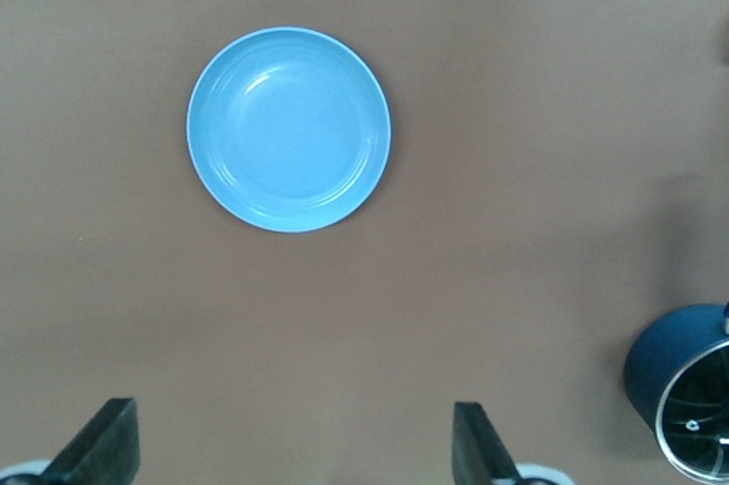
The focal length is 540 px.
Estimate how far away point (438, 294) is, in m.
0.588
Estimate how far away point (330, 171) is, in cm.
55.0
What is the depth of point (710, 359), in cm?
50.8
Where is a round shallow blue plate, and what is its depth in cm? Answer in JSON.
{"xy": [287, 128], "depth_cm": 54.1}
